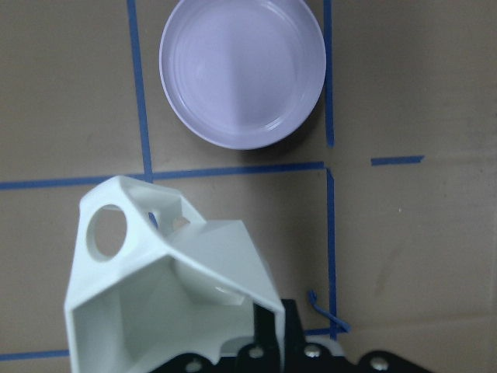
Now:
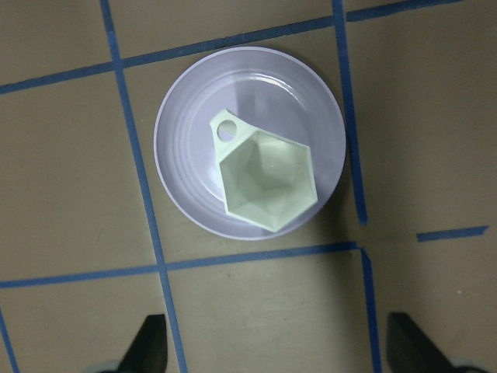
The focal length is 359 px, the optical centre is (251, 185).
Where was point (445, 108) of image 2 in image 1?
[401, 56]
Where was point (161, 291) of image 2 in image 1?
hidden
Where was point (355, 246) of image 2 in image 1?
[322, 166]
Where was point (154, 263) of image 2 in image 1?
[142, 171]
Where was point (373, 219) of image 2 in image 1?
[339, 143]
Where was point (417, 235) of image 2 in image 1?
[371, 160]
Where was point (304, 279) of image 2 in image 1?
[277, 193]
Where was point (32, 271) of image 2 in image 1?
[9, 173]
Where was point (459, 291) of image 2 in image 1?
[398, 209]
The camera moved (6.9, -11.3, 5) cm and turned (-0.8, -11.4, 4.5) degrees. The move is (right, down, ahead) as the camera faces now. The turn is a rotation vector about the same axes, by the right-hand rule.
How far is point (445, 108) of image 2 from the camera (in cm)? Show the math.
In image 1: (401, 56)
Lens distortion: small
Corrected for the turn = (401, 56) rotated by (0.8, 11.4, -4.5) degrees = (482, 20)
Shift in y = 20 − 108 = -88 px
Pixels from centre = 20 − 185 = -165 px
Depth = (focal length × move down − pixels from centre × move ahead) / shift = (359 × (-11.3) − (-165) × 5) / (-88) = (-4056.7 − (-825)) / (-88) = -3231.7 / (-88) = 36.7 cm
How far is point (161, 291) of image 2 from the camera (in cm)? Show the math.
In image 1: hidden, so can't triangulate
Depth by eye ≈ 44.9 cm
